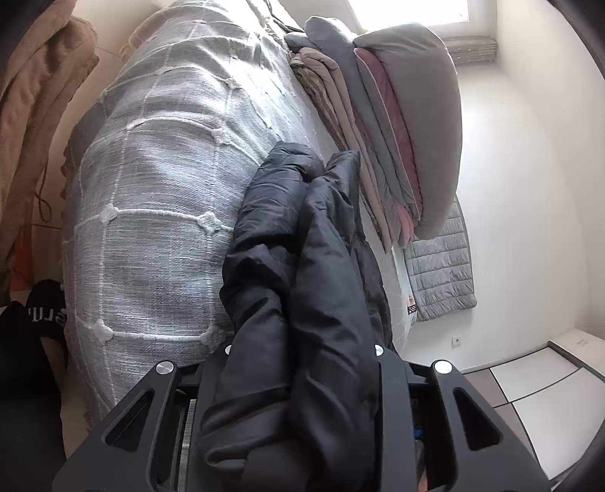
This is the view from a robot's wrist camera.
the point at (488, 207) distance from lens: 166 cm
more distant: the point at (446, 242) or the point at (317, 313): the point at (446, 242)
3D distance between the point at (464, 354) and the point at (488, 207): 142 cm
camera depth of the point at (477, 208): 172 cm
